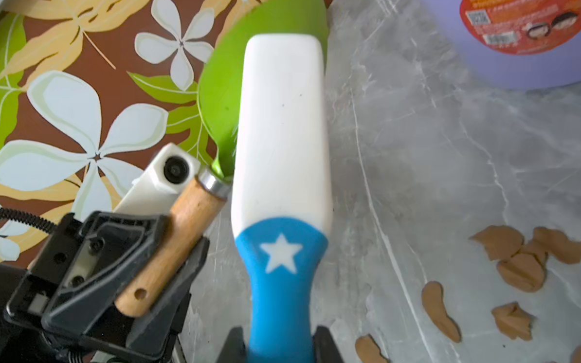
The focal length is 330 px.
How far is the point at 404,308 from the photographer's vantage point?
28.5 cm

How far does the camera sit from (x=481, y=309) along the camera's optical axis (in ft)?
0.817

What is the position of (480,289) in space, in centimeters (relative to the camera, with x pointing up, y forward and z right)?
(-7.3, 25.5, 13.9)

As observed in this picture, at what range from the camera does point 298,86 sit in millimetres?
131

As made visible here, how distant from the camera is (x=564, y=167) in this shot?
9.95 inches

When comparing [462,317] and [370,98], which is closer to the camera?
[462,317]

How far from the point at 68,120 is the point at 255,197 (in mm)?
520

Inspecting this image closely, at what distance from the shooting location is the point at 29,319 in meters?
0.183

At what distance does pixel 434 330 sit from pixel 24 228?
0.582 meters

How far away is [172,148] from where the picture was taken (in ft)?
0.857

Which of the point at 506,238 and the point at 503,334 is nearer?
the point at 503,334

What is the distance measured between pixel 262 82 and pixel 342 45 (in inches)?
17.69

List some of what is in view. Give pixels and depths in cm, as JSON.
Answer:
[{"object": "brush", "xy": [281, 122], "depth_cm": 12.3}]

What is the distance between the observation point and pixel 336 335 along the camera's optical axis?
315 mm

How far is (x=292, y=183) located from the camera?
0.367 feet

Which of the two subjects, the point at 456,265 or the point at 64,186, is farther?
the point at 64,186

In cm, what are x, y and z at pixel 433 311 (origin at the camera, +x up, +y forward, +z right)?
(-9.3, 26.9, 11.1)

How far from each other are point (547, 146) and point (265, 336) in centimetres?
28.3
